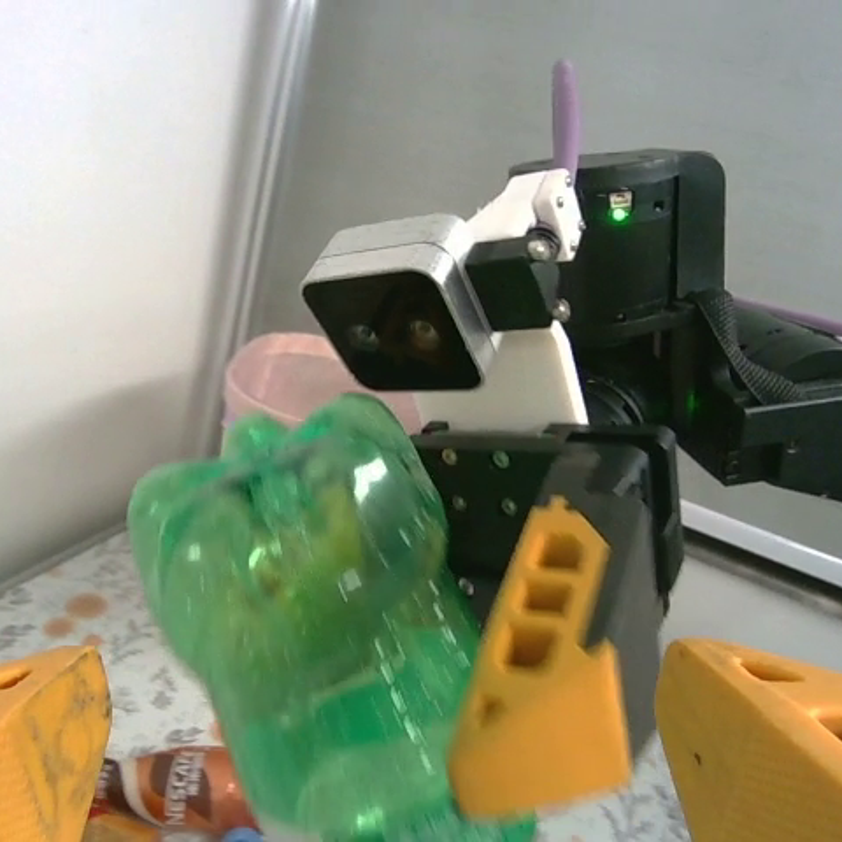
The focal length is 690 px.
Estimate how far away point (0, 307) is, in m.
0.65
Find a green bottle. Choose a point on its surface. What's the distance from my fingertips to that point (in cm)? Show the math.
Where the fingertips would meet: pixel (381, 678), depth ≈ 9.3 cm
Green bottle: pixel (302, 592), depth ≈ 12.2 cm
Forward = object depth − fingertip depth = 12.2 − 9.3 = 2.9 cm
Right of the fingertips ≈ -1.3 cm
Down from the fingertips ≈ -0.5 cm
Total distance = √(forward² + right² + down²) = √(2.9² + (-1.3)² + (-0.5)²) = 3.2 cm
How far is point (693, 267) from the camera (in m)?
0.24
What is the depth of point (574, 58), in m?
0.73
